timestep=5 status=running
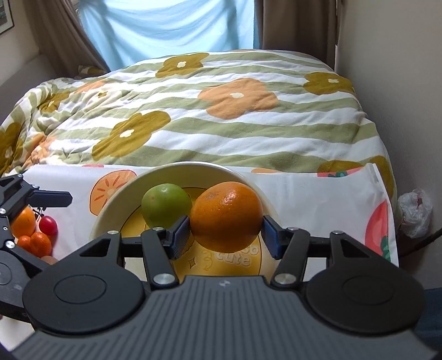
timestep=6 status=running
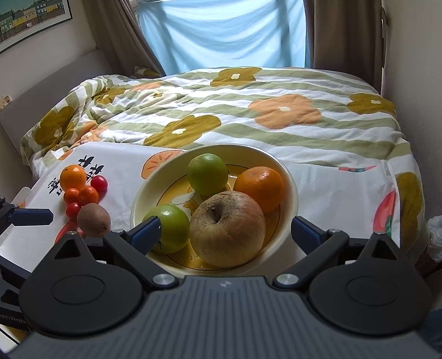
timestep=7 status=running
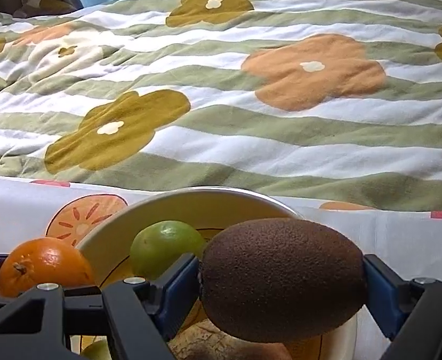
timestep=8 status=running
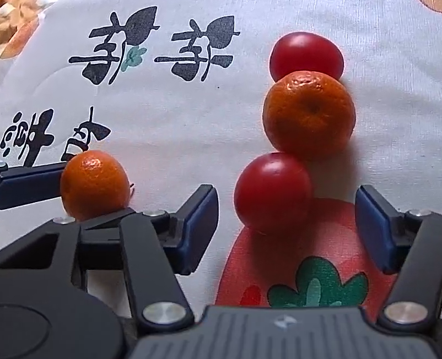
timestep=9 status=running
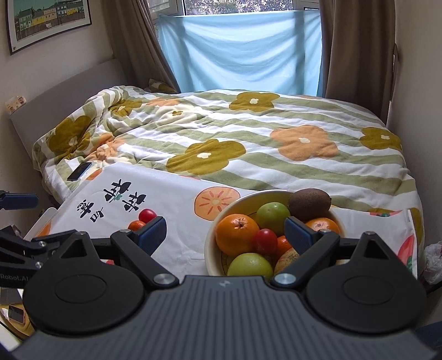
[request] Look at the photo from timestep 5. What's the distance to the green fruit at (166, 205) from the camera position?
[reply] 18.8cm
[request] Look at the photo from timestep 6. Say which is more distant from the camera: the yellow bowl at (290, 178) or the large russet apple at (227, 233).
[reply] the yellow bowl
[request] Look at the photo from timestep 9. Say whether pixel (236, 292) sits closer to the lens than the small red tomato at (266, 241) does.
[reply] yes
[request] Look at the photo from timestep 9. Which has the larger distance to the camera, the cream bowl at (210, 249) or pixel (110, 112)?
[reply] pixel (110, 112)
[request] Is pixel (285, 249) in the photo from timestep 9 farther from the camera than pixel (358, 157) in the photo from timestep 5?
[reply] no
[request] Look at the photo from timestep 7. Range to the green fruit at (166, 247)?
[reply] 23.9cm
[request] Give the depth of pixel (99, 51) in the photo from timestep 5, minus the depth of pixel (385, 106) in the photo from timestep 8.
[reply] 106.4cm
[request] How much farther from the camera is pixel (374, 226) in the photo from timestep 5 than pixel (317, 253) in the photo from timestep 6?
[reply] 10.3cm
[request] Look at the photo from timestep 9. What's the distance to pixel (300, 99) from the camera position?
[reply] 108.1cm
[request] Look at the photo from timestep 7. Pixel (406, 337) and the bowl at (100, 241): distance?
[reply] 24.9cm
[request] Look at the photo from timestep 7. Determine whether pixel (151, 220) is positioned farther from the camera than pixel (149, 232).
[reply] yes
